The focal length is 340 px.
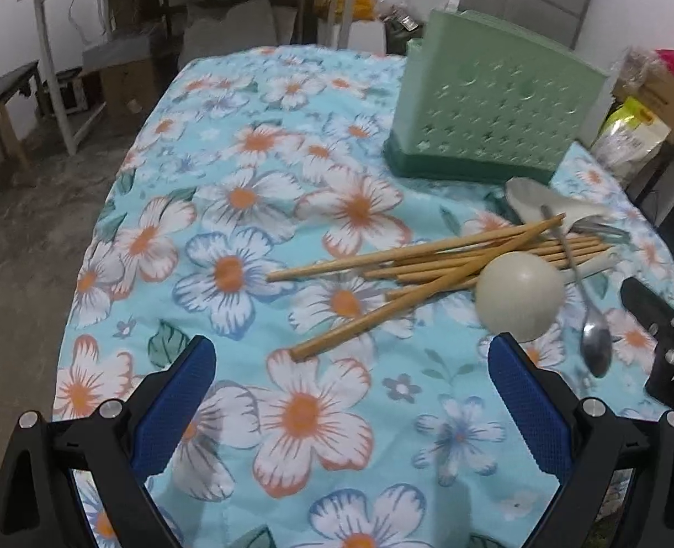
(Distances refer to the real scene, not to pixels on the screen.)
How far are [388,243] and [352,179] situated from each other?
4.9cm

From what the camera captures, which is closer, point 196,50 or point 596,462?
point 596,462

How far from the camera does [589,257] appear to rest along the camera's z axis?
9.24 inches

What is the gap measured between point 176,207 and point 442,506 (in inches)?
8.56

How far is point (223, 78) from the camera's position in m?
0.348

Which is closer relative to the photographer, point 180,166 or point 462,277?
point 462,277

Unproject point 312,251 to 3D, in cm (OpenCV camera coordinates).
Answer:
(-1.4, -1.4, 20.2)

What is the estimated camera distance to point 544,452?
67 millimetres

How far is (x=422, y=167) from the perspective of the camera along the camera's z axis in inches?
10.51

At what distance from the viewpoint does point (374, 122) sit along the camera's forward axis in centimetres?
30.4

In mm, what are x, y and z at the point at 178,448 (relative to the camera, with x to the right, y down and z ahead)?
(-71, 79, 126)

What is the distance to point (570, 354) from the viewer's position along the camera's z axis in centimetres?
17.7

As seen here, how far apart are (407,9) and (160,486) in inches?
90.19

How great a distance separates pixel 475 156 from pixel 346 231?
14.4cm

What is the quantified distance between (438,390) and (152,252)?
0.174m

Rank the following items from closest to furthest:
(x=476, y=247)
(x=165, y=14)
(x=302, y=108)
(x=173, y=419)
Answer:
(x=173, y=419) < (x=476, y=247) < (x=302, y=108) < (x=165, y=14)

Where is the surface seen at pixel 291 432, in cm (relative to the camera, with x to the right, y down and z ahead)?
(-2.1, 7.1, 14.0)

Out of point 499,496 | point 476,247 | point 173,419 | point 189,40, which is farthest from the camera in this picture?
point 189,40

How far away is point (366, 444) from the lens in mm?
140

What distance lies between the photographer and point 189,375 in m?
0.095

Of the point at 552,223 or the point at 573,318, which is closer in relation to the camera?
the point at 573,318

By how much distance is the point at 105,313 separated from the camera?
6.46 inches

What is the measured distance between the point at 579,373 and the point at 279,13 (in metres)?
1.642
